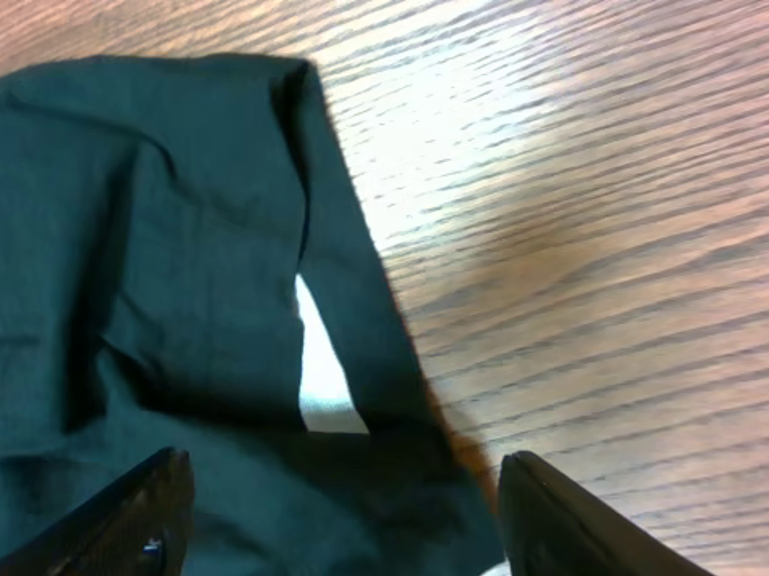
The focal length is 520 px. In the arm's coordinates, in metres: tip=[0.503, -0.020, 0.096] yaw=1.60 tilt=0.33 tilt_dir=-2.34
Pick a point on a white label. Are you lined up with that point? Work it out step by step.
White label: pixel (323, 377)
Where the gripper would land: (409, 329)
Gap right in the picture: about -0.034 m
Gap up in the picture: about -0.022 m
Picture right, in the arm's axes = (cos(yaw), sin(yaw)) = (cos(1.60), sin(1.60)) = (-0.029, 1.000)
Picture up, in the arm's axes = (-sin(yaw), cos(yaw)) = (-1.000, -0.029)
Move = gap right * picture right + gap up * picture up = -0.034 * (-0.029, 1.000) + (-0.022) * (-1.000, -0.029) = (0.023, -0.033) m
Target = tip + move = (0.503, -0.020) + (0.023, -0.033) = (0.526, -0.053) m
Distance to move = sqrt(0.023^2 + (-0.033)^2) = 0.040 m
Lined up (within 0.02 m)? 0.040 >= 0.02, so no
